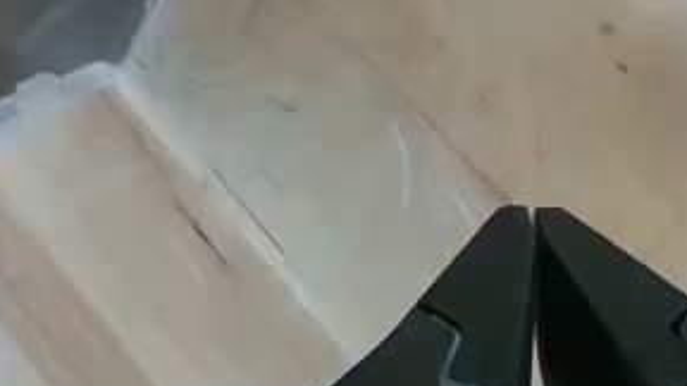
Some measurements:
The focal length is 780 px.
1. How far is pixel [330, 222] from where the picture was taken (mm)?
Roughly 148 mm.
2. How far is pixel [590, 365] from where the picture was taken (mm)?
Roughly 75 mm.
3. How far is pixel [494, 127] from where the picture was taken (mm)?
Roughly 126 mm.
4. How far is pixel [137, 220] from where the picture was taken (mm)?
Roughly 175 mm.
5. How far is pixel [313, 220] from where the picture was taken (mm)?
Roughly 150 mm.
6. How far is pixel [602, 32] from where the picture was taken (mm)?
Roughly 114 mm.
